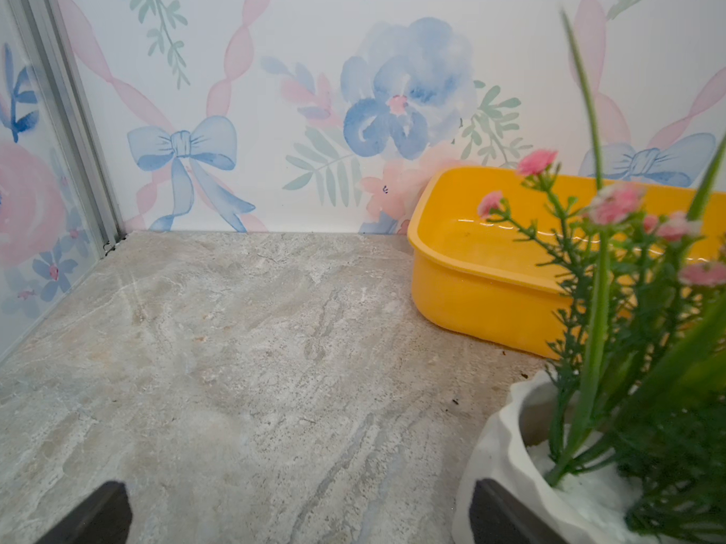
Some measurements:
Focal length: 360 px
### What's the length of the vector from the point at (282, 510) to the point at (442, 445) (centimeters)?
Roughly 10.4 centimeters.

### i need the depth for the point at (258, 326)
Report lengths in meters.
Roughly 0.302 meters.

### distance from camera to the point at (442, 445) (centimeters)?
Roughly 22.8 centimeters.

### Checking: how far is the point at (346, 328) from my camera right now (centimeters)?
Roughly 31.1 centimeters.

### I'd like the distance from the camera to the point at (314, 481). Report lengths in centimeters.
Roughly 19.8 centimeters.

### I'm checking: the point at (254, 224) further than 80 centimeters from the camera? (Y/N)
N.

